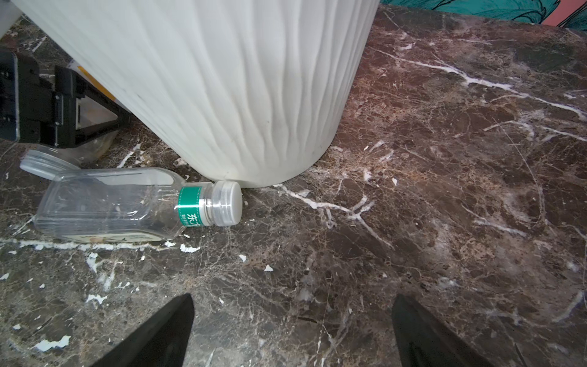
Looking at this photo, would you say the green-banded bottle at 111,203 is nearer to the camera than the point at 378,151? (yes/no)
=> yes
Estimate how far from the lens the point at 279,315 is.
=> Roughly 19 cm from the viewpoint.
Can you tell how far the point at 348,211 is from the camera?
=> 22 cm, roughly.
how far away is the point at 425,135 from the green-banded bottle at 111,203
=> Around 34 cm.
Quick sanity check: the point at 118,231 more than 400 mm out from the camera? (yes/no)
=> no
